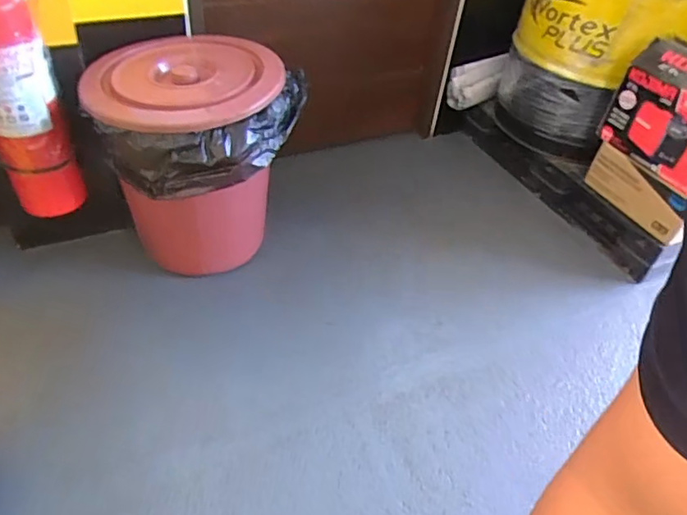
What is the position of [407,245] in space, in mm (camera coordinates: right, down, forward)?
(242, -45, 1996)

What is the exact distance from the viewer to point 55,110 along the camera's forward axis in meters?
1.27

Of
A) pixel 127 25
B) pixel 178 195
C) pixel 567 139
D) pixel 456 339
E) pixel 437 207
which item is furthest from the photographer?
pixel 437 207

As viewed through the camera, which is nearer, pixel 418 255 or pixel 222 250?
pixel 222 250

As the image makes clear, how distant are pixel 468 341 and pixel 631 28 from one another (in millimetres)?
1025

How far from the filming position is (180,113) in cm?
122.4

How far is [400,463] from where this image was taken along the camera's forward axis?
3.890 feet

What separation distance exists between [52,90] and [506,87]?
1468 millimetres

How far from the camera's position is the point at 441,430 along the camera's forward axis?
4.142ft

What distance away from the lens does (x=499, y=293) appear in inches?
66.61

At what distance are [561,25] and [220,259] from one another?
1.30m

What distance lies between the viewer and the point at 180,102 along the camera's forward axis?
125.6 cm

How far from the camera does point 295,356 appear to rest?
1.40 meters

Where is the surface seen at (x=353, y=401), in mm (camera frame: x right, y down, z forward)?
(24, 351, 1283)

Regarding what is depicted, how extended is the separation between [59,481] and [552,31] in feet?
6.09

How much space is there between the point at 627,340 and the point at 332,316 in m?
0.82

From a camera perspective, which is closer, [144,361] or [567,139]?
[144,361]

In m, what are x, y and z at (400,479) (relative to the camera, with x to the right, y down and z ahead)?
(0.125, 0.490, 1.162)

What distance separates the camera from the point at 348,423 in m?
1.25

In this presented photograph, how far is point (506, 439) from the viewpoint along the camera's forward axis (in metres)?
1.23

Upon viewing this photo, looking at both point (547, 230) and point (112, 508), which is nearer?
point (112, 508)

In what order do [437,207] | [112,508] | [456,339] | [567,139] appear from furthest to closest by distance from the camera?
[437,207] → [567,139] → [456,339] → [112,508]

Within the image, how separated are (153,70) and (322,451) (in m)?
1.03
